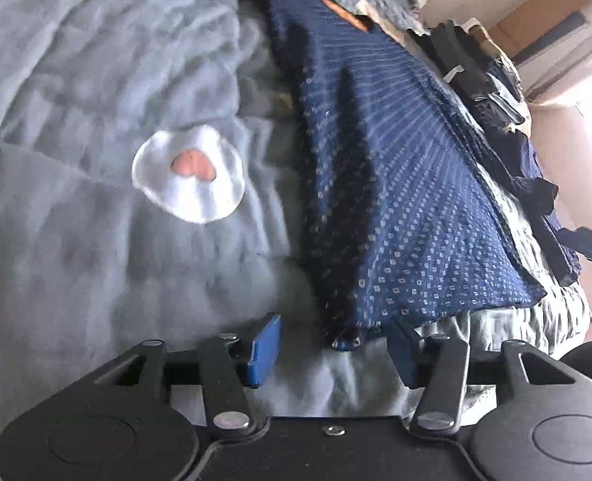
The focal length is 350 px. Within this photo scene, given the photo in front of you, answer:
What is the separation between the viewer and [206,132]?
0.650 feet

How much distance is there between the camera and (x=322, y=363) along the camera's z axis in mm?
175

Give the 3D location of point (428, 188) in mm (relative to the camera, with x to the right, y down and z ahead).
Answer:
(138, -54, 344)

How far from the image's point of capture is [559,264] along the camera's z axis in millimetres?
626

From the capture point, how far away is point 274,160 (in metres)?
0.23

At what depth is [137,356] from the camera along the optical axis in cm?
9.1

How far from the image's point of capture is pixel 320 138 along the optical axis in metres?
0.25

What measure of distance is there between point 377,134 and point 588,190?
1732 millimetres

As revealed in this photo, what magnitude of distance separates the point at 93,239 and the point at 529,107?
2077mm

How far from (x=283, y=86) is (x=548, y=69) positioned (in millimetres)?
2009

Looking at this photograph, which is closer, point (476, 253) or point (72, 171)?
point (72, 171)

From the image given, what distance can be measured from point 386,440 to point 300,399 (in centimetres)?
11.2

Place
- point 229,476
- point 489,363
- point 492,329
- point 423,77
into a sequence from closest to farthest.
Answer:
1. point 229,476
2. point 489,363
3. point 492,329
4. point 423,77

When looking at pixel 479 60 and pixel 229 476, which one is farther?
pixel 479 60

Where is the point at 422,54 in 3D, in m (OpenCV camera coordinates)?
(0.376, -0.574, 0.908)

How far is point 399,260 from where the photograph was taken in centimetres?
24.4

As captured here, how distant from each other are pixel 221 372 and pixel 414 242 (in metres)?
0.22

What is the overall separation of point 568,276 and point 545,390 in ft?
2.71

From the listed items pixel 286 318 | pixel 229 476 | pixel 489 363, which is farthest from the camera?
pixel 286 318

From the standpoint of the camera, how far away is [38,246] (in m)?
0.11

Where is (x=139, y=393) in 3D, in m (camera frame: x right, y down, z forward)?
(-0.035, 0.033, 0.065)

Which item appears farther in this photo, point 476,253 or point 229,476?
point 476,253

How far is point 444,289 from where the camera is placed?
0.875 feet
